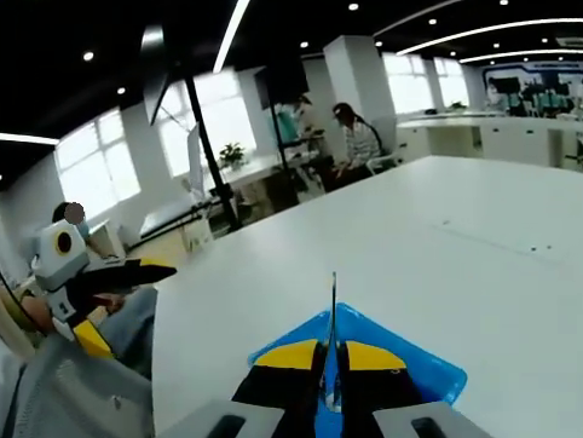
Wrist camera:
### What depth does the camera see the container at (x=428, y=374) at?
Approximately 0.16 metres.

### Distance of pixel (x=146, y=211) from camera < 2 metres? Reply YES or NO.
NO

### From this vantage point, how far off is pixel (x=355, y=218)?
Roughly 0.61 metres.

### Give me the depth of pixel (x=393, y=133).
That's 2.07 metres.

### How far off is pixel (x=307, y=352) from whoever took this picture?
0.09 metres, roughly.

